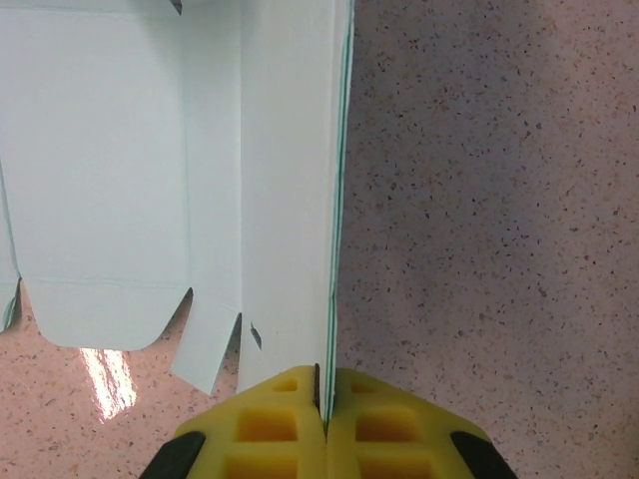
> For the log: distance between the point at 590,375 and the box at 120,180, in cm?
They're about 31.7 centimeters apart.
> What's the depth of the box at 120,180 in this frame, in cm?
About 21.5 centimeters.
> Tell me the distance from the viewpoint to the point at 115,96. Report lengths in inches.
8.2 inches from the camera.
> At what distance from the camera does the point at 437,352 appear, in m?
It's roughly 0.247 meters from the lens.
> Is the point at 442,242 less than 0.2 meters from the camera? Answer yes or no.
no
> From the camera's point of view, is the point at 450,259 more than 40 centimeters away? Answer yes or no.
no
